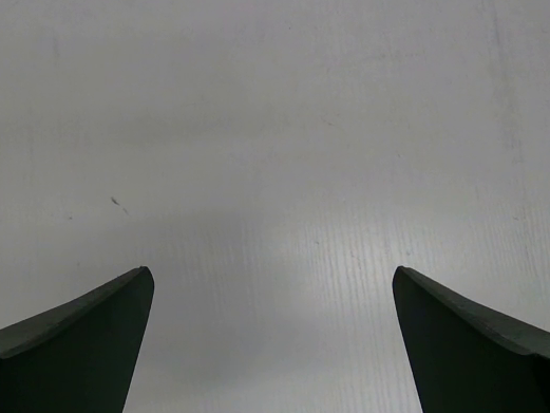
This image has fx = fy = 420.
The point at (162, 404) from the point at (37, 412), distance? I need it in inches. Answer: 8.7 inches
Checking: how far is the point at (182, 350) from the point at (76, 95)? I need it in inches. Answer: 7.7 inches
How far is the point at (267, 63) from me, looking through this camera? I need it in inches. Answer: 12.2 inches
